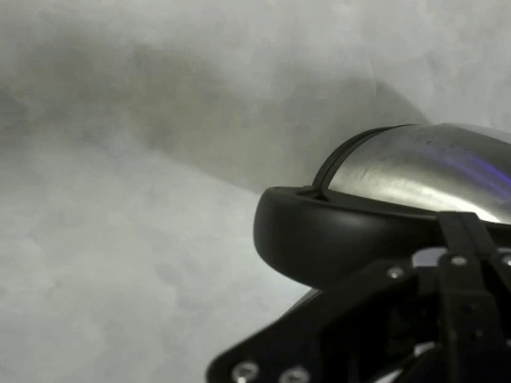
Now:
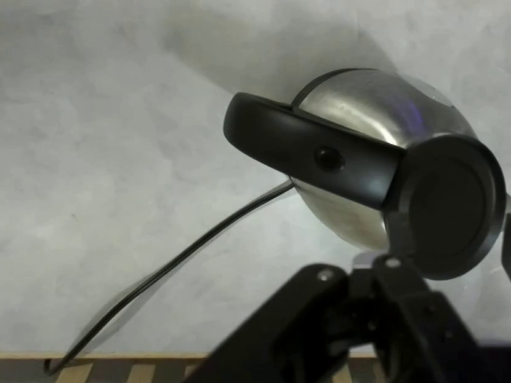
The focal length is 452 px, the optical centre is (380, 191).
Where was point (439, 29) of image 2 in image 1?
[466, 64]
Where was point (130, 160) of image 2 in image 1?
[121, 297]
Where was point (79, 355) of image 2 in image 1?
out of view
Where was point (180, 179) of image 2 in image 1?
[189, 306]
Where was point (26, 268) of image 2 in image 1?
out of view
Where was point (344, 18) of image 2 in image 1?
[357, 72]
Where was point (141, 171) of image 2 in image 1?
[137, 308]
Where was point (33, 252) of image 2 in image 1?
out of view
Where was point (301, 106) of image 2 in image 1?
[334, 186]
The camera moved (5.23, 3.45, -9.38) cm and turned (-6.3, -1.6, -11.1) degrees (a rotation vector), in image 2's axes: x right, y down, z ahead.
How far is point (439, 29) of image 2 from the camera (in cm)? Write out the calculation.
In image 1: (466, 64)
Lens distortion: small
With the camera's turn undone = (466, 64) rotated by (6.3, 1.6, 11.1) degrees = (511, 29)
Parallax in x = 511 - 439 = 72 px
Pixels from centre = 511 - 380 = 131 px
Depth = (focal length · move right - pixels from centre · move ahead) / parallax = (452 · 5.23 - 131 · (-9.38)) / 72 = (2363.96 - (-1228.78)) / 72 = 3592.74 / 72 = 49.9 cm
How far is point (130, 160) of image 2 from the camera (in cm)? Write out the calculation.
In image 1: (121, 297)
Lens distortion: small
With the camera's turn undone = (121, 297) rotated by (6.3, 1.6, 11.1) degrees = (130, 196)
Parallax in y = 196 - 160 = 36 px
Pixels from centre = 196 - 191 = 5 px
Depth = (focal length · move down - pixels from centre · move ahead) / parallax = (452 · 3.45 - 5 · (-9.38)) / 36 = (1559.4 - (-46.9)) / 36 = 1606.3 / 36 = 44.6 cm
